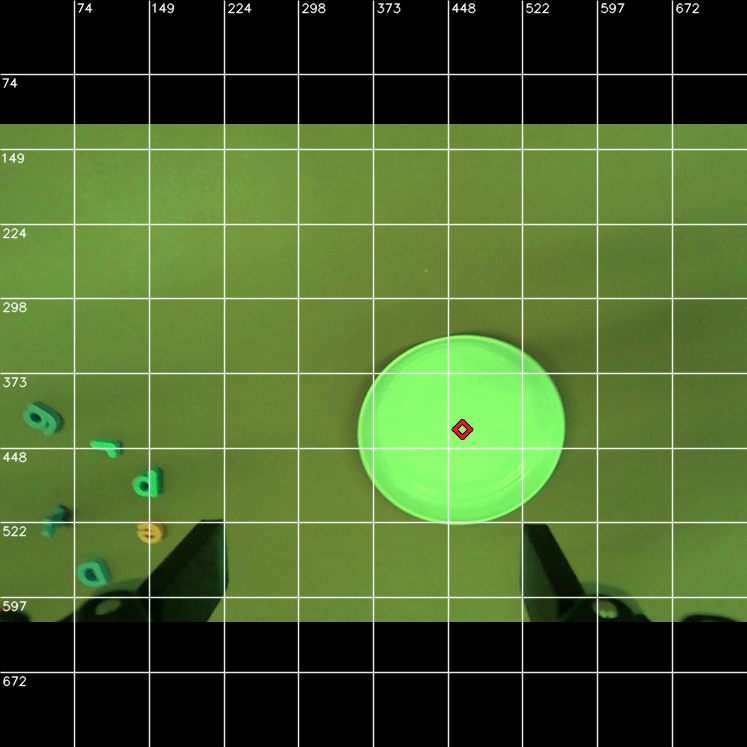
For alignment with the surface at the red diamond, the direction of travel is right.
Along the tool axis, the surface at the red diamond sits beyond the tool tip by 335 millimetres.
